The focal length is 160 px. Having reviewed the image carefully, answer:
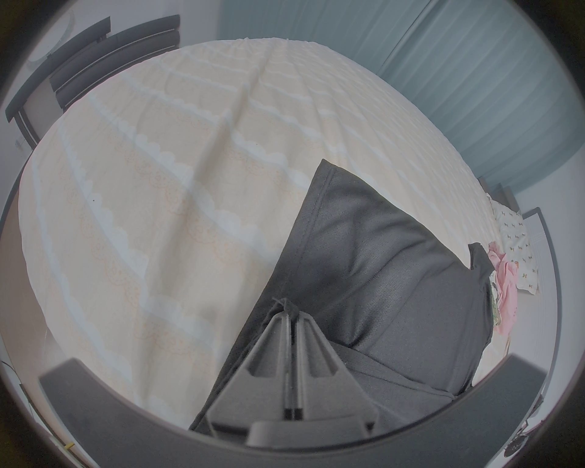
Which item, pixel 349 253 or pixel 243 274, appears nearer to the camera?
pixel 243 274

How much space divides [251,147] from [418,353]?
0.292 metres

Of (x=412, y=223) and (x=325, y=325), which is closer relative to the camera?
(x=325, y=325)

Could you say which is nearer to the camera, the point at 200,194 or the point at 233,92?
the point at 200,194

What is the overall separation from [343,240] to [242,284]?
8.9 cm

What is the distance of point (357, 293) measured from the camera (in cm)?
12.3

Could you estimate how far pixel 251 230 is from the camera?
0.395 feet

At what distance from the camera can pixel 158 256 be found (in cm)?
9.1

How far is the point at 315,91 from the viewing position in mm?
235

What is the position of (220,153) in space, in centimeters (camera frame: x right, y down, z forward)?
(-6.7, -7.7, 13.3)

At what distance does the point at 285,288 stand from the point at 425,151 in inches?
19.75

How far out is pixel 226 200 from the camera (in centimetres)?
12.2

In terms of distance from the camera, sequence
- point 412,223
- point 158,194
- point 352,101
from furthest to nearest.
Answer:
point 352,101, point 412,223, point 158,194

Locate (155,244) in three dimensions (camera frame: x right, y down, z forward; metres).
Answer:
(-0.100, 0.008, 0.094)

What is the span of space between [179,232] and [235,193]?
55 millimetres

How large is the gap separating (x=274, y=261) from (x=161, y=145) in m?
0.164

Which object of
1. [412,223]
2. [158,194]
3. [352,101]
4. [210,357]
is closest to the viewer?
[210,357]

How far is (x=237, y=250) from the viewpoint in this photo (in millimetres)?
113

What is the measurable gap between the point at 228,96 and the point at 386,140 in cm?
28.1

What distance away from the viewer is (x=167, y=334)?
3.10 inches

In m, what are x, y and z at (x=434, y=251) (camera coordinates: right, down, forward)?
(0.203, 0.025, 0.176)

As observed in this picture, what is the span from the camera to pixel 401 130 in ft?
0.993

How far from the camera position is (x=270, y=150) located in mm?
152
